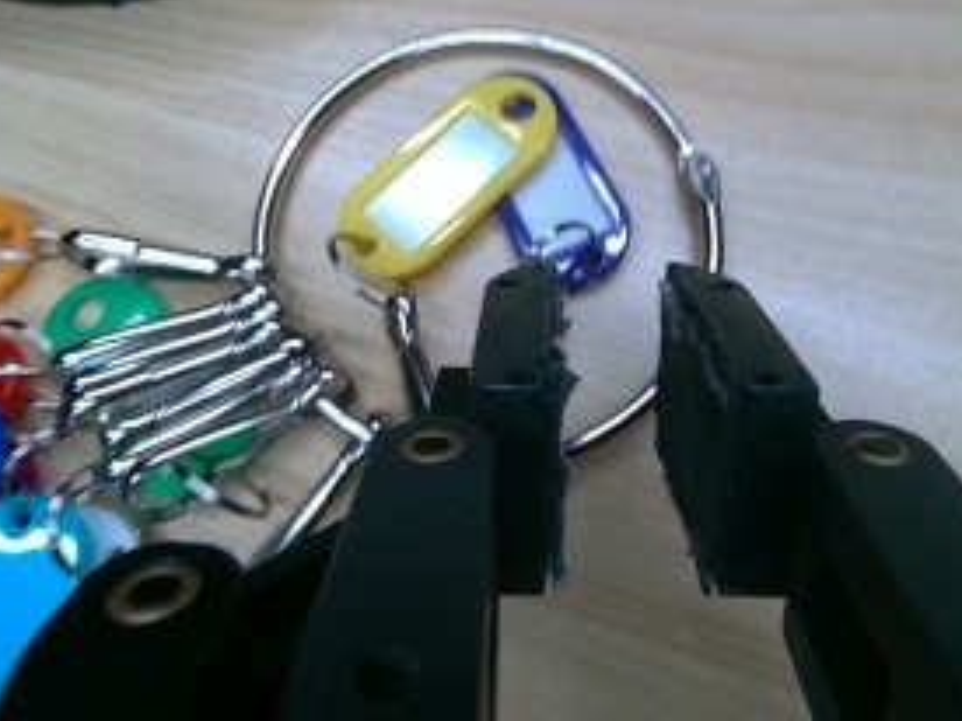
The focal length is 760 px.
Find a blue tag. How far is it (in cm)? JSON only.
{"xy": [564, 211], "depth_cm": 13.9}
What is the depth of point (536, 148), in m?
0.14
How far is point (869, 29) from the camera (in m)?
0.15
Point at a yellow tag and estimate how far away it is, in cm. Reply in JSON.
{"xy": [414, 204], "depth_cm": 13.9}
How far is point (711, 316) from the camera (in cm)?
8.7
